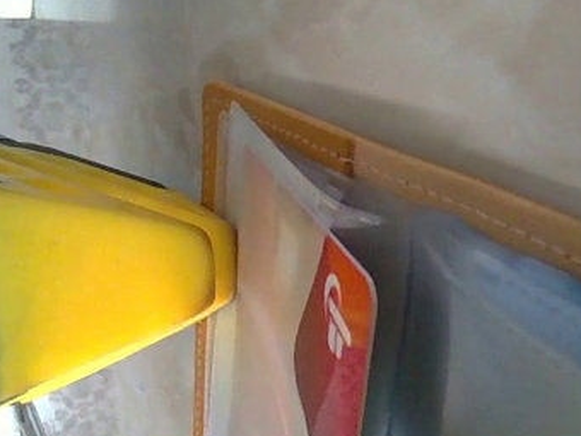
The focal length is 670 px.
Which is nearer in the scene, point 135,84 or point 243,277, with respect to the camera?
point 243,277

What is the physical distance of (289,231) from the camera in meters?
0.112

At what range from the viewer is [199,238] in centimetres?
12.4

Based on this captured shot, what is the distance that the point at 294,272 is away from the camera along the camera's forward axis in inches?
4.37

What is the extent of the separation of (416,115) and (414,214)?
14 millimetres

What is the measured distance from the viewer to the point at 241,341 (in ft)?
0.442

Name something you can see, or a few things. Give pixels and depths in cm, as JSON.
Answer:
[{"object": "red card", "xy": [337, 356], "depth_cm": 9.4}]

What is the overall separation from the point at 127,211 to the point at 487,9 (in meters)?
0.068

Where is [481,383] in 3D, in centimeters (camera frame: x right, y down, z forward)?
(2.4, 2.1, 8.2)

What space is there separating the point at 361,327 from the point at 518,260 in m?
0.024

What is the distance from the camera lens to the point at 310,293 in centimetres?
10.5

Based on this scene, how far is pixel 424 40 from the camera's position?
0.294 feet

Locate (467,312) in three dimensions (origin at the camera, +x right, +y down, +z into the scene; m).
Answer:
(0.022, 0.012, 0.083)

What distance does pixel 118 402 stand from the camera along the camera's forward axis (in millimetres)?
285

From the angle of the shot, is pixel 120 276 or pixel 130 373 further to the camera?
pixel 130 373

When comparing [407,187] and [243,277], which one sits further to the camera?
[243,277]

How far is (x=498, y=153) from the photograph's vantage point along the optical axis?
0.079 metres
